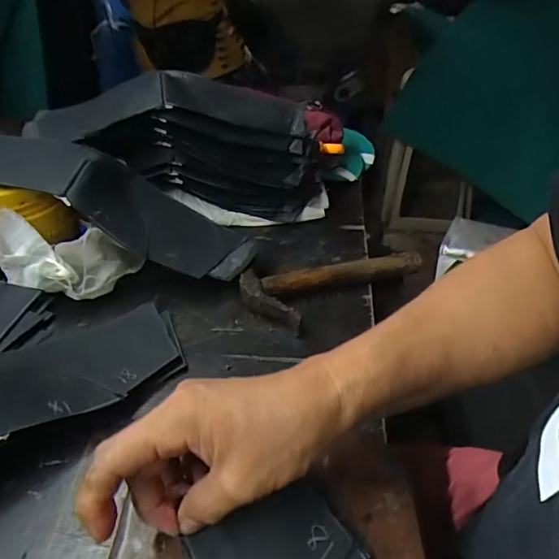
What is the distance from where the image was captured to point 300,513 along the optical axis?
0.281m

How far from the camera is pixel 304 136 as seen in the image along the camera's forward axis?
0.579 metres

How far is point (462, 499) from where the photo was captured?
1.386 feet

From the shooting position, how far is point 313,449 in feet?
0.809

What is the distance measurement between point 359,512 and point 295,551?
0.152ft

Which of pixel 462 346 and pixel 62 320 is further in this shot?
pixel 62 320

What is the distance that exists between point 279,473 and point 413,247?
181.7cm

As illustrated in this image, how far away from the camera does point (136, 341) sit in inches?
16.55

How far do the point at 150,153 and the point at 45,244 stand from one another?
157mm

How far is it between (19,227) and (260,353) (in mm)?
259

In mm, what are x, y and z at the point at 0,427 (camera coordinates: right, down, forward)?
(-178, 95, 316)

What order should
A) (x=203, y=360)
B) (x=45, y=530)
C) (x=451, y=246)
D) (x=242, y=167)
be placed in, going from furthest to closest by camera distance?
(x=451, y=246)
(x=242, y=167)
(x=203, y=360)
(x=45, y=530)

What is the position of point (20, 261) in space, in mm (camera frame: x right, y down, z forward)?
(-247, -17, 471)

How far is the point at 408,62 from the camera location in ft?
5.333

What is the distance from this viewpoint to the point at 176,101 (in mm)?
524

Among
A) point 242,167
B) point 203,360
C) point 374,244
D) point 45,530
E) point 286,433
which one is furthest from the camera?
point 374,244

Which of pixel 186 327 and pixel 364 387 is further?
pixel 186 327

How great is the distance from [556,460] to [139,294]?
0.388m

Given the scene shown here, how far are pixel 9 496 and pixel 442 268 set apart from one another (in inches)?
22.42

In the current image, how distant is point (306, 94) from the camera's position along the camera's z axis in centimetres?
269.8

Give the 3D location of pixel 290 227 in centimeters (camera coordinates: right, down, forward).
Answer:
(1.3, -6.2, 58.9)

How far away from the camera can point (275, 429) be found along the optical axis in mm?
240

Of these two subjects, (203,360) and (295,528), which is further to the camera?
(203,360)
